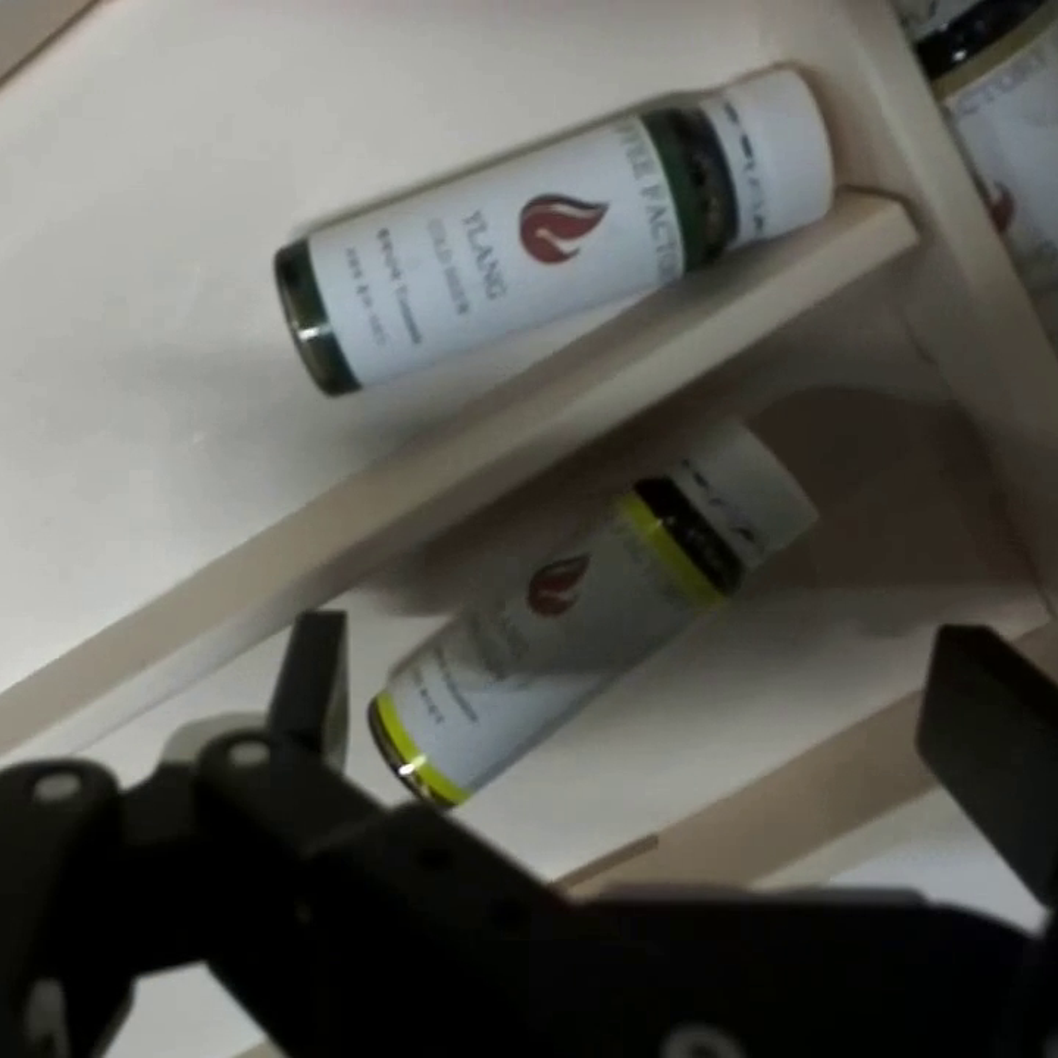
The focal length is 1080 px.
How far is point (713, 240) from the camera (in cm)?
14.9
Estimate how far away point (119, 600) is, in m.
0.19
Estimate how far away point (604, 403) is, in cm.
15.9
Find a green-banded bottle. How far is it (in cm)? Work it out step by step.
Pixel: (509, 243)
Edges: (291, 332), (825, 131)
Size in the image = √((825 - 291)² + (332 - 131)²) = 571 px
Actual size ≈ 7.7 cm
Distance from the camera = focal length × actual size / size in the image = 1080 × 7.7 / 571 = 14.6 cm
